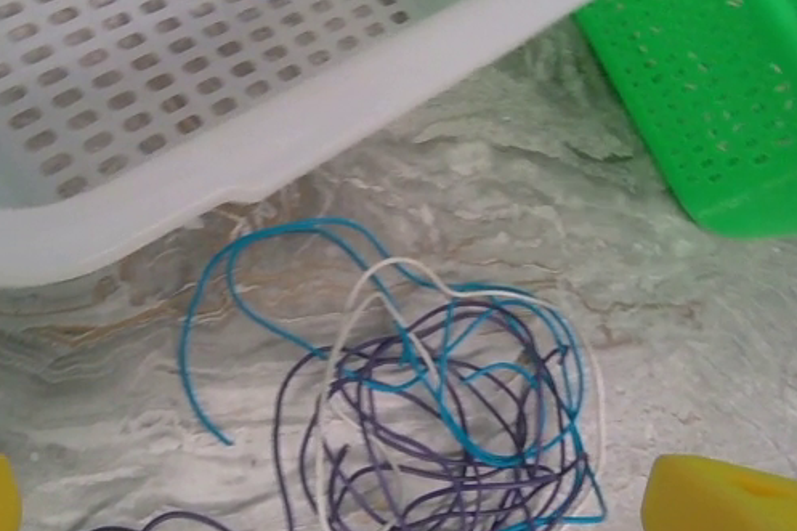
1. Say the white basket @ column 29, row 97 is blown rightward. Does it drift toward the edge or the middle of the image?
The middle
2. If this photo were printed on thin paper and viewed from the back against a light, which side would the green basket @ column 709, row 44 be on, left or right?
Left
